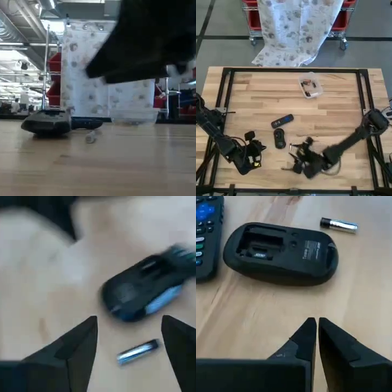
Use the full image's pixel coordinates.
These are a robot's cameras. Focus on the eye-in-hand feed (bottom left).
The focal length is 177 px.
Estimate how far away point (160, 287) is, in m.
0.199
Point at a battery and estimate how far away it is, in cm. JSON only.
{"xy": [137, 351], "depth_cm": 16.8}
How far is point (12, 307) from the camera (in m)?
0.208
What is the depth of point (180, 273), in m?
0.225
